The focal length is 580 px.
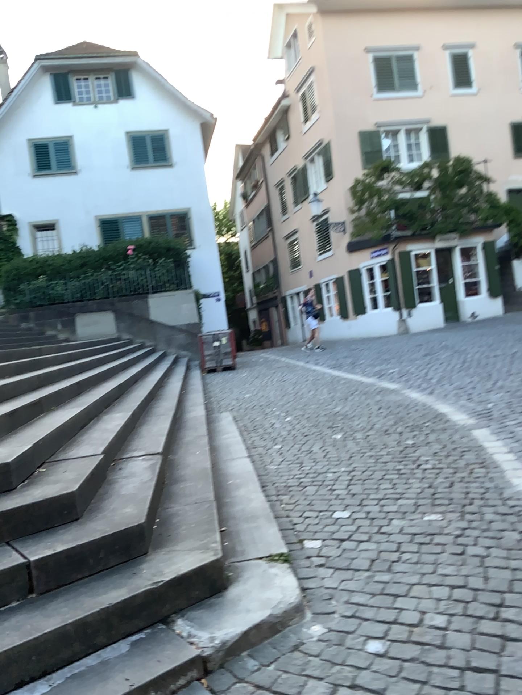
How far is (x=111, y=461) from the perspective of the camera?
143 inches

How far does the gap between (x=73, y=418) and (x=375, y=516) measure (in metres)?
2.34

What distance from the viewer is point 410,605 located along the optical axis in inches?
91.3

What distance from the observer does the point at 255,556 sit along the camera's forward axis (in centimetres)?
275

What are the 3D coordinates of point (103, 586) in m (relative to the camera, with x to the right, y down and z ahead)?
(-0.62, 0.98, 2.30)

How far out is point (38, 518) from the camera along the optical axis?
2.66 m

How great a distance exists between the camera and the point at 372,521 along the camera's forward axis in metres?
3.23

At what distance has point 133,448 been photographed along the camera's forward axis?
4.05 m

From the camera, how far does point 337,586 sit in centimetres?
253

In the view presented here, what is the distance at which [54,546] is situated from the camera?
239cm

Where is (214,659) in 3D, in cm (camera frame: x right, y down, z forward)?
(-16, 114, 205)

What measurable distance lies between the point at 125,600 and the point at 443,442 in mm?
3170

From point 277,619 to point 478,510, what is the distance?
153cm

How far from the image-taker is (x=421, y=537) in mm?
2947

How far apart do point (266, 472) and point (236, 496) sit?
0.71 m

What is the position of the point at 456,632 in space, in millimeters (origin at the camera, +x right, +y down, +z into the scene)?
(721, 1073, 2115)
